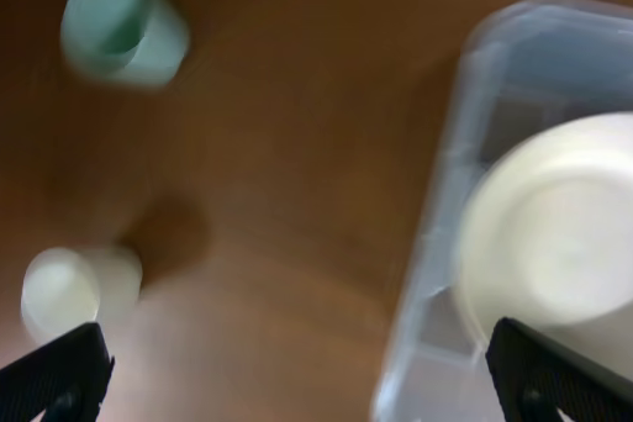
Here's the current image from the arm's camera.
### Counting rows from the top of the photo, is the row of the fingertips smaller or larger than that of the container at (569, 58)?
larger

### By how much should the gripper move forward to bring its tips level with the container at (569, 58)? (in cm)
19.8

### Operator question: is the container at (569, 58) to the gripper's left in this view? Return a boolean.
false

